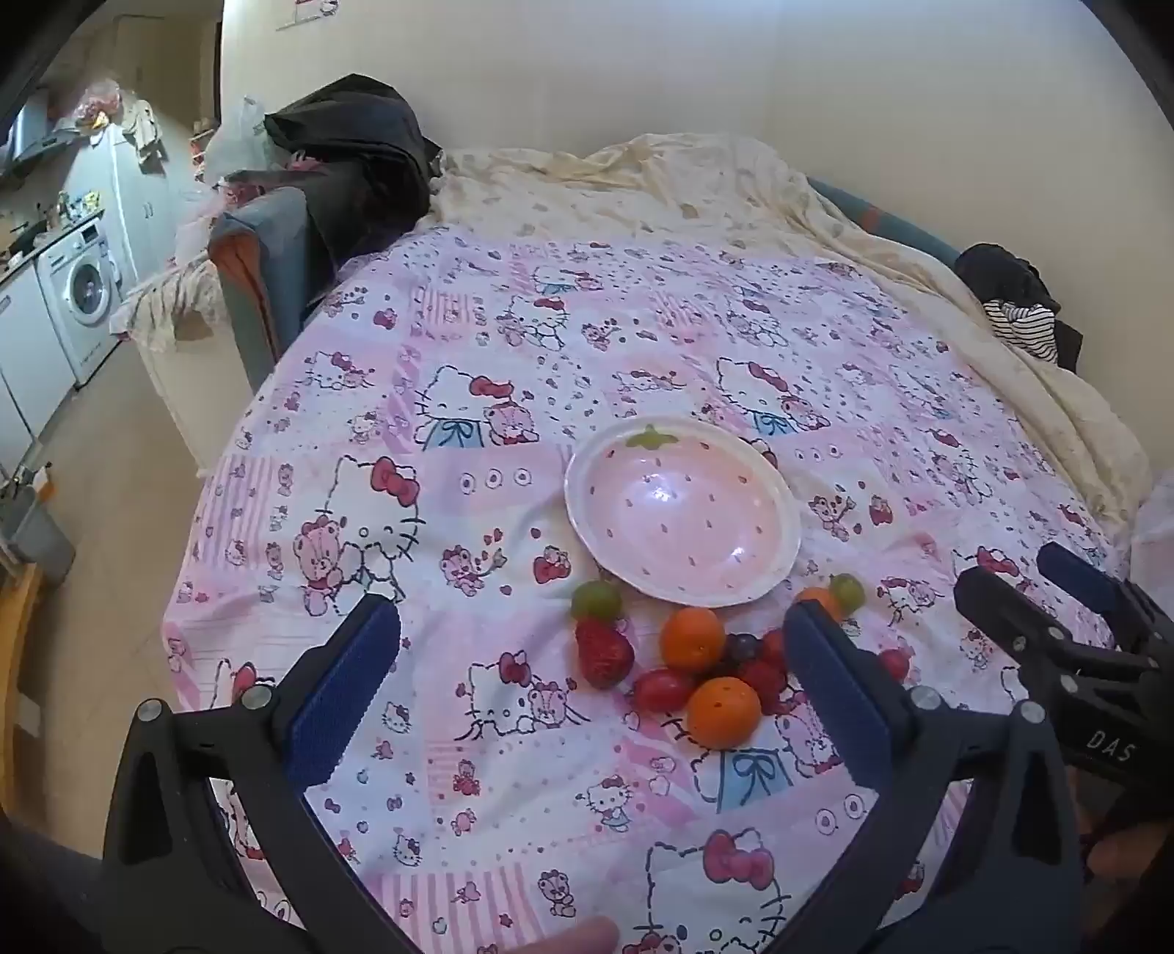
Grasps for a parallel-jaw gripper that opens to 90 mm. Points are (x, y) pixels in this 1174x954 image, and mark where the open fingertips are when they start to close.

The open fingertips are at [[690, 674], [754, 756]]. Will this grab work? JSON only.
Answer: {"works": true}

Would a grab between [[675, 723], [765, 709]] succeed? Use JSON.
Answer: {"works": true}

